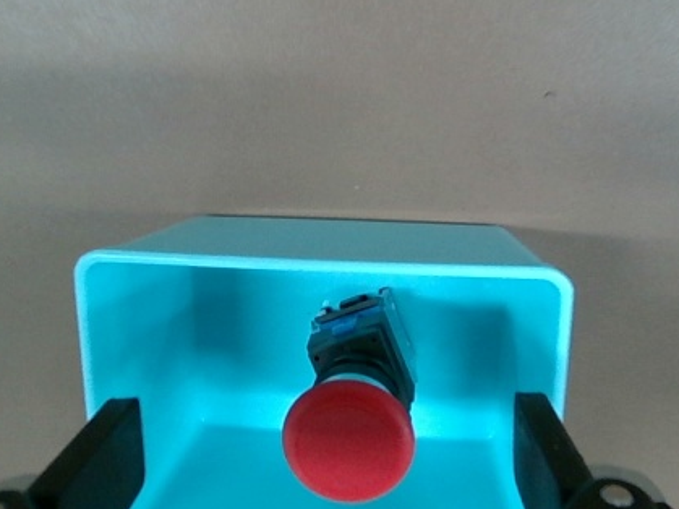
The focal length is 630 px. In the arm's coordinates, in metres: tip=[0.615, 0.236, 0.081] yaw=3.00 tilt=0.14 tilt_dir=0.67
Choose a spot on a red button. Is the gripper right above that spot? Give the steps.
Red button: pixel (350, 441)
Where the gripper would land: (341, 376)
Offset right in the image ≈ 0.003 m
Offset up in the image ≈ -0.017 m
Image right, in the arm's axes = (cos(yaw), sin(yaw)) = (cos(3.00), sin(3.00)) = (-0.990, 0.141)
Image up, in the arm's axes = (-sin(yaw), cos(yaw)) = (-0.141, -0.990)
Move = offset right · image right + offset up · image up = 0.003 · (-0.990, 0.141) + (-0.017) · (-0.141, -0.990) = (-0.001, 0.017) m
Goal = tip + move = (0.615, 0.236) + (-0.001, 0.017) = (0.614, 0.253) m
Distance to move = √((-0.001)² + 0.017²) = 0.017 m
Lined up (within 0.02 m)? 0.017 < 0.02, so yes
